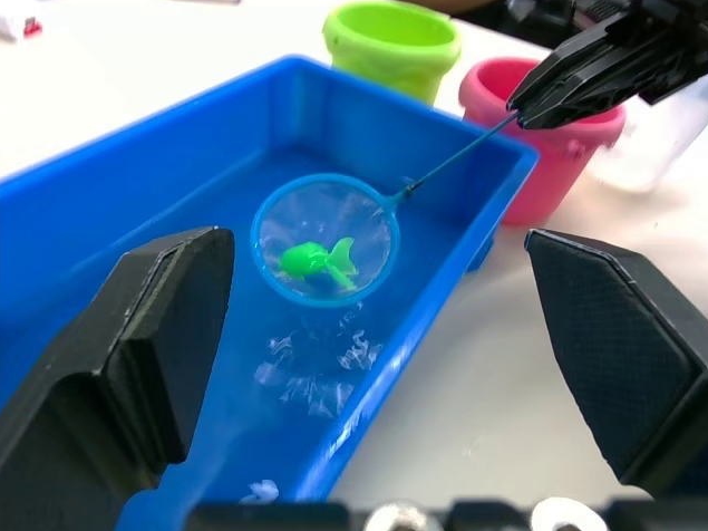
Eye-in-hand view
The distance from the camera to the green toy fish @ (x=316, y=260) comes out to 22.0 cm.
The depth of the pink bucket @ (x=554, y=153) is 28.1 cm.
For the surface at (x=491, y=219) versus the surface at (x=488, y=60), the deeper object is the surface at (x=488, y=60).
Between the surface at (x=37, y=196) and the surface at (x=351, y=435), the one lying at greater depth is the surface at (x=37, y=196).
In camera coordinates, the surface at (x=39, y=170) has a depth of 20.0 cm.
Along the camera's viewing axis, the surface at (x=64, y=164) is 20.8 cm out.
